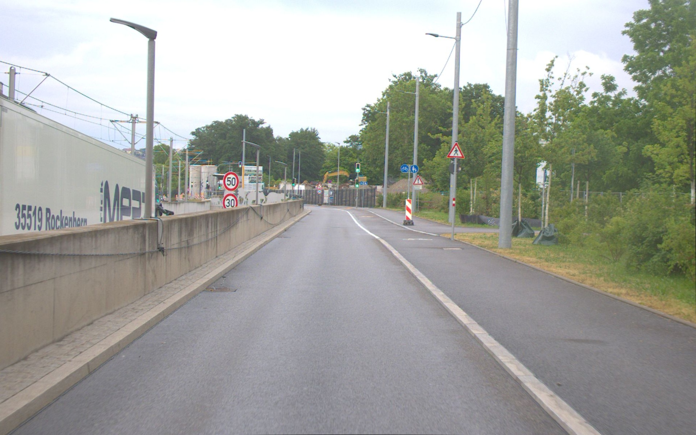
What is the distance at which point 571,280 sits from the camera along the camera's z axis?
2145 cm

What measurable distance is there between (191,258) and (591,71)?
20.8 m

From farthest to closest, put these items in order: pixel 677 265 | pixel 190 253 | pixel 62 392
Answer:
1. pixel 677 265
2. pixel 190 253
3. pixel 62 392

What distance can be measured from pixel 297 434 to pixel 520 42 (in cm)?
2692

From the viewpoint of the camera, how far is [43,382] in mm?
9087

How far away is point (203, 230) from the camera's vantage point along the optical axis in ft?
72.4

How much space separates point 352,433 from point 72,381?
2458 millimetres

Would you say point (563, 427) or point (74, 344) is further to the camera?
point (74, 344)

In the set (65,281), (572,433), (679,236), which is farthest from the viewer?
(679,236)

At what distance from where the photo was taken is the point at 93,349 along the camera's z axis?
1099 cm

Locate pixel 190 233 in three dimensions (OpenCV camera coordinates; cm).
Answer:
(-250, 32, 2004)

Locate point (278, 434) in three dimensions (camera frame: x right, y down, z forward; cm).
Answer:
(-43, 140, 792)

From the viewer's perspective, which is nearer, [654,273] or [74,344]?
[74,344]

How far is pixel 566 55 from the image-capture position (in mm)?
37462

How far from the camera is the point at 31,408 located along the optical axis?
8.06 meters

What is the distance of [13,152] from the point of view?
608 inches

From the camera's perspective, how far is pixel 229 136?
37.1 meters

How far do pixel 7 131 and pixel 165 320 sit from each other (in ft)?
11.2

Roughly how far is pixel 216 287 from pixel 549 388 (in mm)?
10709

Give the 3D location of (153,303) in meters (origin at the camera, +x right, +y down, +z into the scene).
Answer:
(-2.39, 1.12, 15.43)

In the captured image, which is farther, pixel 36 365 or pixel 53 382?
pixel 36 365

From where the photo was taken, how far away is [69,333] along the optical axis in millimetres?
11411

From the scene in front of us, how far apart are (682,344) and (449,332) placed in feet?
8.67
